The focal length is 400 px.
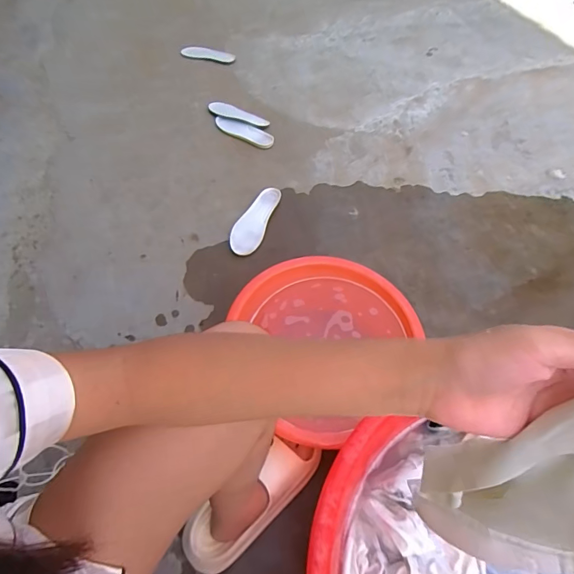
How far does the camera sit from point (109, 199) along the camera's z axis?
113.2cm

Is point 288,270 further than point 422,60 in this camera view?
No

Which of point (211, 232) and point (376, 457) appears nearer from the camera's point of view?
point (376, 457)

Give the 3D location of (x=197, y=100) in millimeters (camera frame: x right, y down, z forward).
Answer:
(-331, -693, 1424)

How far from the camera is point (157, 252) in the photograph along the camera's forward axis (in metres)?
1.012

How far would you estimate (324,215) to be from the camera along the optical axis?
1.067 metres

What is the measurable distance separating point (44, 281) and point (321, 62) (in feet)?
4.003

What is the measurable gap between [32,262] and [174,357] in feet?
3.069

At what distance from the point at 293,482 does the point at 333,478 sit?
141mm

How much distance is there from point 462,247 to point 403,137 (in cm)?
43.5

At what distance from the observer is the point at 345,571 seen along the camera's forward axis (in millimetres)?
578

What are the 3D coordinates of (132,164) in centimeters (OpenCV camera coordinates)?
(-48.1, -38.3, 120.9)

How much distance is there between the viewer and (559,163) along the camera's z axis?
3.818 ft

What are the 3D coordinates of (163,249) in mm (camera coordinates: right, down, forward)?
(-316, -97, 1013)

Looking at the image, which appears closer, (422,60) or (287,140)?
(287,140)

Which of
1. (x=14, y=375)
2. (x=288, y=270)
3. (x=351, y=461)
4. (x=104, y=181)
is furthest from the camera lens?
(x=104, y=181)

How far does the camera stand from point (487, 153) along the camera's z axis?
3.911 ft

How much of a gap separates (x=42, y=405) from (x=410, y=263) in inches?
34.27

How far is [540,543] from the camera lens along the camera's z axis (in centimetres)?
32.7

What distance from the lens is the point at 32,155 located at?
1.290 meters

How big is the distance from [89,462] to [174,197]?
87.6 cm

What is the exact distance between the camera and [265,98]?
139.1 centimetres

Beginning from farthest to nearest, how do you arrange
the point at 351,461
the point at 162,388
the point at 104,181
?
the point at 104,181
the point at 351,461
the point at 162,388
